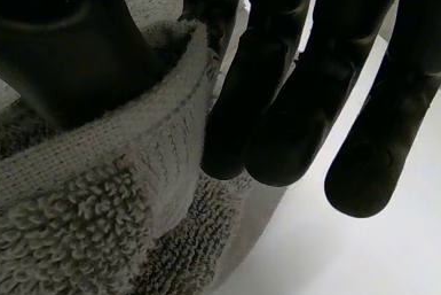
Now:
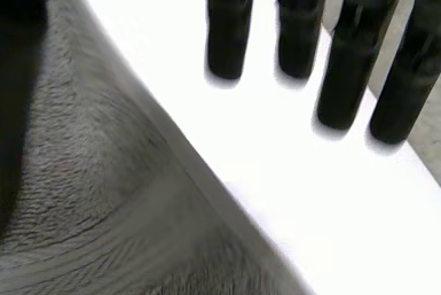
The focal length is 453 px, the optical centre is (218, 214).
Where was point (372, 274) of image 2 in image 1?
[424, 179]
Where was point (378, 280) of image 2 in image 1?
[430, 183]
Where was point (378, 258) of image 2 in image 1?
[424, 166]
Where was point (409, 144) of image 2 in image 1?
hidden
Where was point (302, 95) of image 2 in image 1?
hidden
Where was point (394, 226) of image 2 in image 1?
[429, 139]
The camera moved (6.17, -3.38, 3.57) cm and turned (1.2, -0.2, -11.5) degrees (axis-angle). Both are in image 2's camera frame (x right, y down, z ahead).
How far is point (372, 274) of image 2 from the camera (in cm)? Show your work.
Same point in image 1: (424, 179)
Lens distortion: small
With the camera's turn undone = (424, 179) rotated by (-1.2, 0.2, 11.5) degrees = (428, 230)
Shift in x = 428 − 372 = 56 px
Pixels from centre = 428 − 218 = 210 px
Depth = (focal length × move right − pixels from centre × move ahead) / shift = (453 × 6.17 − 210 × 3.57) / 56 = (2795.01 − 749.7) / 56 = 2045.31 / 56 = 36.5 cm
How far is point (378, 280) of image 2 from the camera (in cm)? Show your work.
Same point in image 1: (430, 183)
Lens distortion: small
With the camera's turn undone = (430, 183) rotated by (-1.2, 0.2, 11.5) degrees = (433, 235)
Shift in x = 433 − 378 = 55 px
Pixels from centre = 433 − 218 = 215 px
Depth = (focal length × move right − pixels from centre × move ahead) / shift = (453 × 6.17 − 215 × 3.57) / 55 = (2795.01 − 767.55) / 55 = 2027.46 / 55 = 36.9 cm
